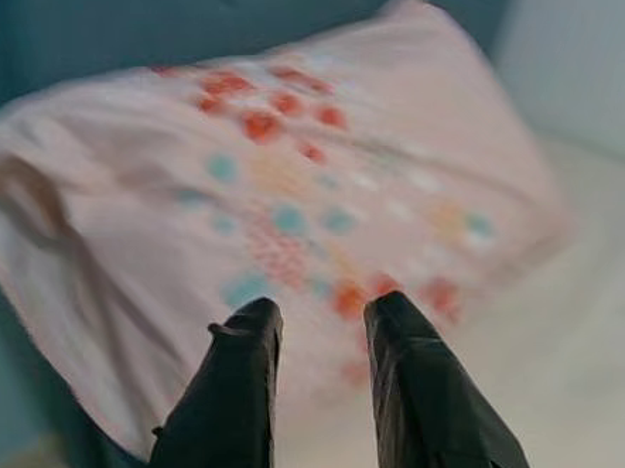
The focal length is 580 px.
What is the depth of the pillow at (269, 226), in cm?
52.4
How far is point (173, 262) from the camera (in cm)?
44.1
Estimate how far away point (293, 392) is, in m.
0.441
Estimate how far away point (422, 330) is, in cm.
8.8
